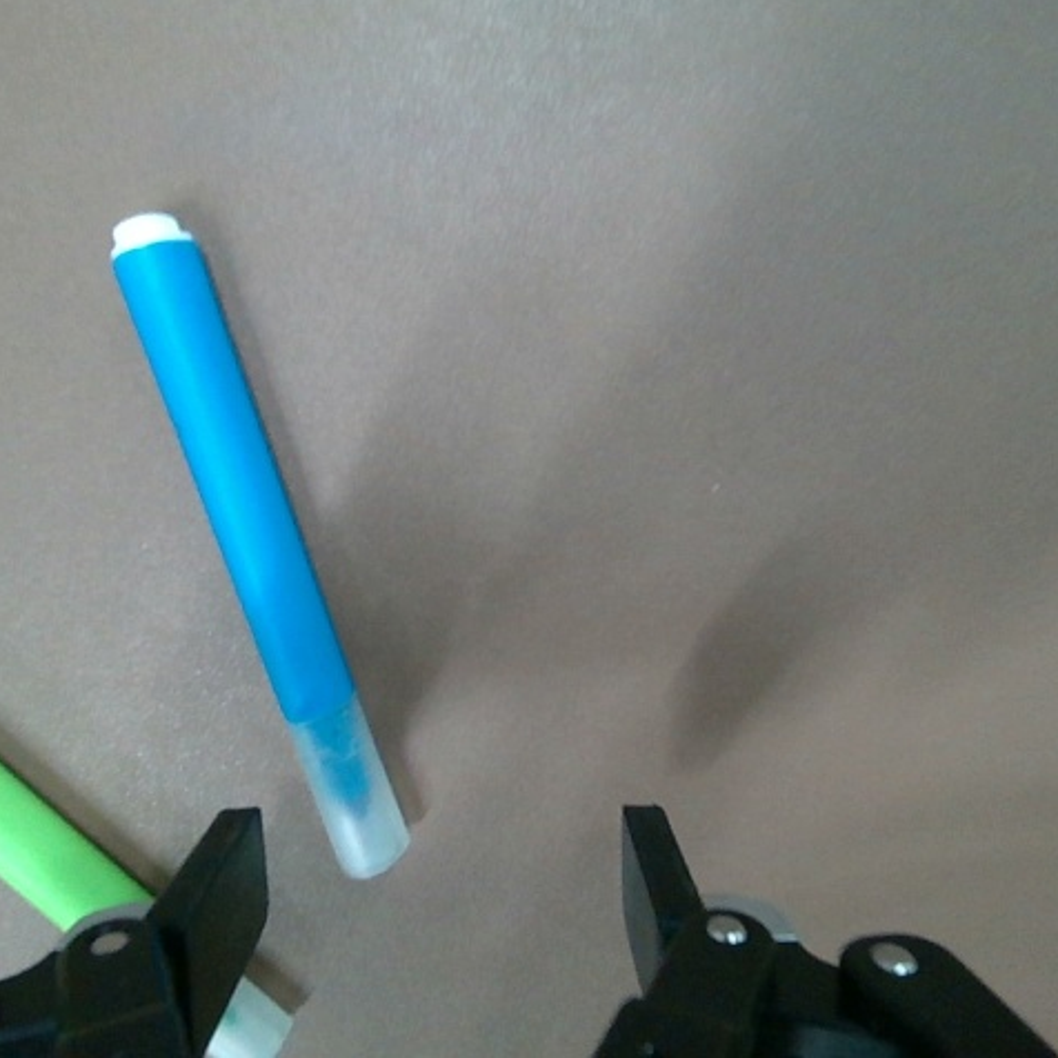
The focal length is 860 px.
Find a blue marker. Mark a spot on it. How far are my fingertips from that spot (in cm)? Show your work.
Where the fingertips would meet: pixel (442, 841), depth ≈ 16.4 cm
Blue marker: pixel (161, 267), depth ≈ 14.9 cm
Forward = object depth − fingertip depth = 14.9 − 16.4 = -1.5 cm
Right of the fingertips ≈ -4.8 cm
Down from the fingertips ≈ -10.5 cm
Distance = √(forward² + right² + down²) = √((-1.5)² + (-4.8)² + (-10.5)²) = 11.6 cm
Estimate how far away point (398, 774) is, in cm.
18.2
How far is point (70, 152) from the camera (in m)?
0.160
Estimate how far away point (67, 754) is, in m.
0.181
